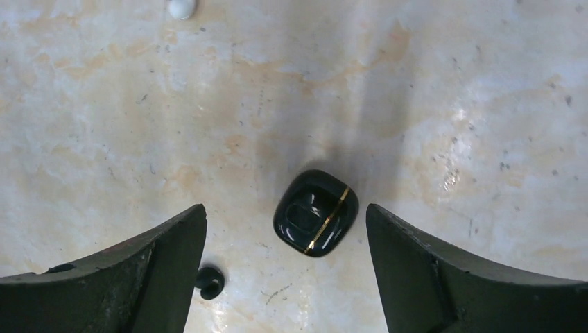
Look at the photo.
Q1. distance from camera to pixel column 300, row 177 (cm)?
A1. around 18.2 cm

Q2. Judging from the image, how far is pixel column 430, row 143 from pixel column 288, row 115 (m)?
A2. around 0.084 m

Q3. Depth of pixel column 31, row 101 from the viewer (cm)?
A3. around 23.3 cm

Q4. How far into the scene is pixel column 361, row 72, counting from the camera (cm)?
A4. around 16.6 cm

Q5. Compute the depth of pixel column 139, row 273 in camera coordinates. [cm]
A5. around 8.2 cm

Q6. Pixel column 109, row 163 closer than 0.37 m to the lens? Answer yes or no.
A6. yes

